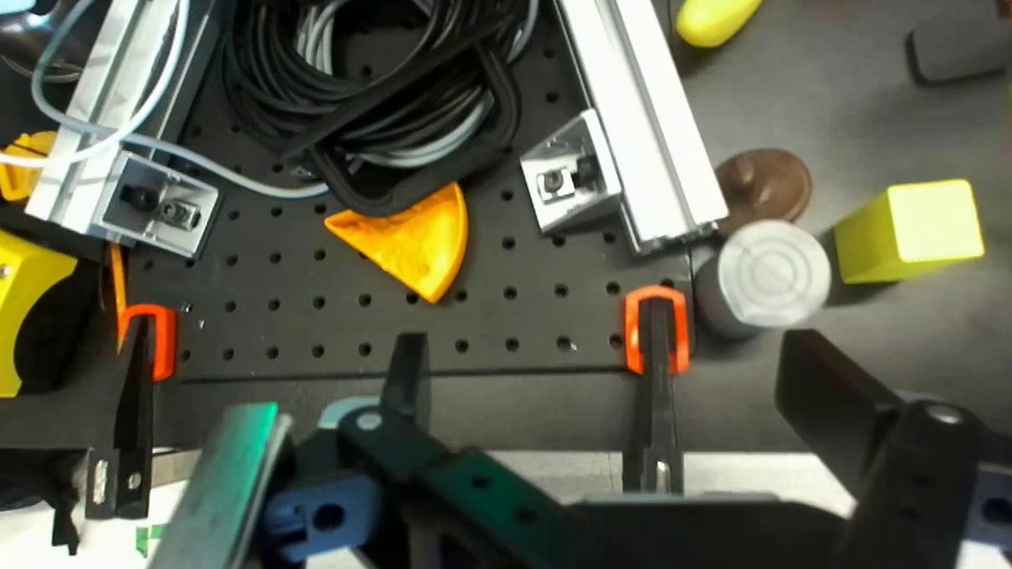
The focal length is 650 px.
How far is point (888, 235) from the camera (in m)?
0.260
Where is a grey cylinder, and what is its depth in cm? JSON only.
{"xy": [773, 274], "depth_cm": 25.6}
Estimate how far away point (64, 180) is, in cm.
32.5
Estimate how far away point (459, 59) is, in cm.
29.9
